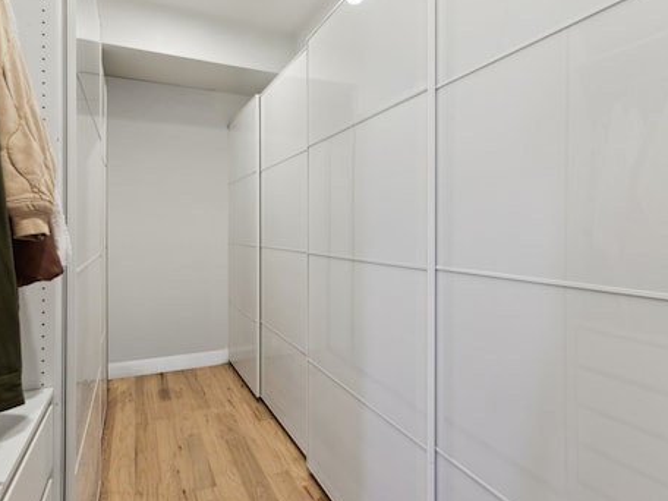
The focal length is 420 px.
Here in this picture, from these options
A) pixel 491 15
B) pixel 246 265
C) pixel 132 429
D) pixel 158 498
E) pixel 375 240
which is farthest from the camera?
pixel 246 265

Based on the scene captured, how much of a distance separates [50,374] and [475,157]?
3.85 ft

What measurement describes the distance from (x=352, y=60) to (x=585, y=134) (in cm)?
106

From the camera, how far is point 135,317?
3.43 metres

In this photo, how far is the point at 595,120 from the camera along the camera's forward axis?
818 millimetres

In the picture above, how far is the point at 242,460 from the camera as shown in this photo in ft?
7.45

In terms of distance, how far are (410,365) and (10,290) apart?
3.57ft

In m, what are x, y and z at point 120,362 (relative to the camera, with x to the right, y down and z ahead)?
(-1.73, 0.90, 3.39)

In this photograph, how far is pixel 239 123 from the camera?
3.27m

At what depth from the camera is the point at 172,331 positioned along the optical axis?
3.57 metres

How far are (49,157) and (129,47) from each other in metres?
2.39

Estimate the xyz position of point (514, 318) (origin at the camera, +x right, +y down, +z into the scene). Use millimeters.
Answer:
(424, 158, 1013)

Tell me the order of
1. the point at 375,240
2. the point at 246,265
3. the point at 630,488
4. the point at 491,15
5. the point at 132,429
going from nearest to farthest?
1. the point at 630,488
2. the point at 491,15
3. the point at 375,240
4. the point at 132,429
5. the point at 246,265

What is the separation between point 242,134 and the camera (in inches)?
126

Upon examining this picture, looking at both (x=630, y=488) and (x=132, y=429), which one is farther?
(x=132, y=429)

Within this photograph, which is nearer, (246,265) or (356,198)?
(356,198)

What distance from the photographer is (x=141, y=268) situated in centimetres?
345

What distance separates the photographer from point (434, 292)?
1.25 meters

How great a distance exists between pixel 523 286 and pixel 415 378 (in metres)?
0.51

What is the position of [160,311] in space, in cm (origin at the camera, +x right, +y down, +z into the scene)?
(-147, 51, 352)

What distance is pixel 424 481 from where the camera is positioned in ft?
4.28

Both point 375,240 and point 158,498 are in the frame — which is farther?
point 158,498

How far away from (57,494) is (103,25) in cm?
272
